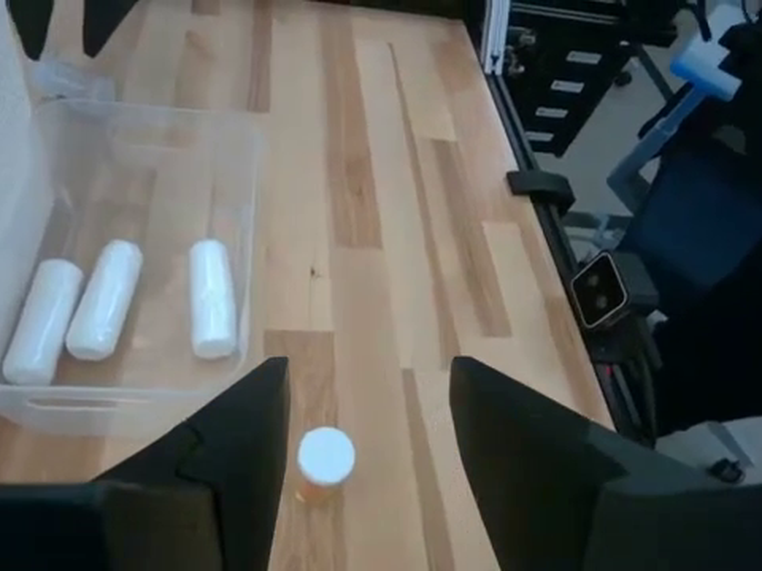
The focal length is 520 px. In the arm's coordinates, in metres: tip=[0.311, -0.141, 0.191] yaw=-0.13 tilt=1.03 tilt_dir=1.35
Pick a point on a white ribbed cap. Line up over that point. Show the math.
White ribbed cap: at (324, 446)
Going straight down, the gripper lands at: (295, 565)
Error right in the picture ≈ 0.007 m
Error up in the picture ≈ 0.041 m
Picture right, in the arm's axes = (cos(yaw), sin(yaw)) = (cos(-0.13), sin(-0.13)) = (0.992, -0.130)
Picture up, in the arm's axes = (-sin(yaw), cos(yaw)) = (0.130, 0.992)
Move = error right × picture right + error up × picture up = 0.007 × (0.992, -0.130) + 0.041 × (0.130, 0.992) = (0.012, 0.040) m
Target = tip + move = (0.311, -0.141) + (0.012, 0.040) = (0.323, -0.101) m
Distance to move = √(0.012² + 0.040²) = 0.042 m
Lined up before the move (within 0.02 m)? 0.042 ≥ 0.02, so no
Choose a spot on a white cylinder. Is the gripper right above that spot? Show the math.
White cylinder: at (99, 318)
Going straight down, the gripper lands at: (295, 565)
Error right in the picture ≈ -0.124 m
Error up in the picture ≈ 0.121 m
Picture right, in the arm's axes = (cos(yaw), sin(yaw)) = (cos(-0.13), sin(-0.13)) = (0.992, -0.130)
Picture up, in the arm's axes = (-sin(yaw), cos(yaw)) = (0.130, 0.992)
Move = error right × picture right + error up × picture up = -0.124 × (0.992, -0.130) + 0.121 × (0.130, 0.992) = (-0.107, 0.136) m
Target = tip + move = (0.311, -0.141) + (-0.107, 0.136) = (0.204, -0.005) m
Distance to move = √((-0.107)² + 0.136²) = 0.173 m
Lined up (within 0.02 m)? 0.173 ≥ 0.02, so no
